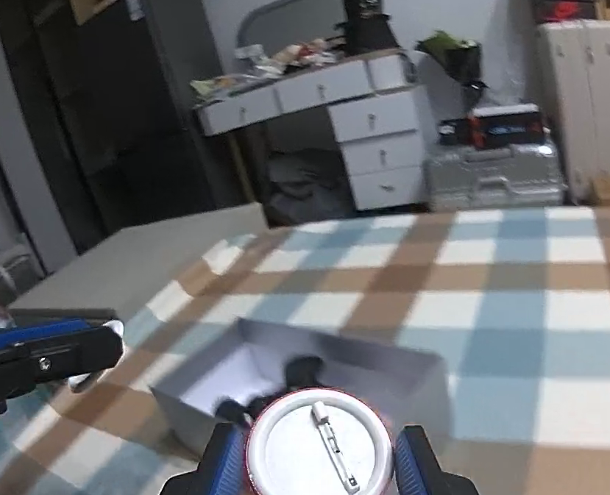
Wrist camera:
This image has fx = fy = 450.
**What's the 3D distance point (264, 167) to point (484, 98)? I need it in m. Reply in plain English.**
Around 1.14 metres.

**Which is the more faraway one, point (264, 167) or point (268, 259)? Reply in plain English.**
Point (264, 167) is farther.

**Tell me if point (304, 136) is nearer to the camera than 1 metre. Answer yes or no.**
no

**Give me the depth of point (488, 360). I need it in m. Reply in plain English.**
It's about 0.32 metres away.

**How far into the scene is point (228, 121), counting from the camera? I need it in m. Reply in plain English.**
Point (228, 121) sits about 1.98 metres away.

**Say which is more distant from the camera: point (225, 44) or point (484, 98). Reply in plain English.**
The more distant is point (225, 44).

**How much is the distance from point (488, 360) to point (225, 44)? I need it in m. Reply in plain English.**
2.39 metres

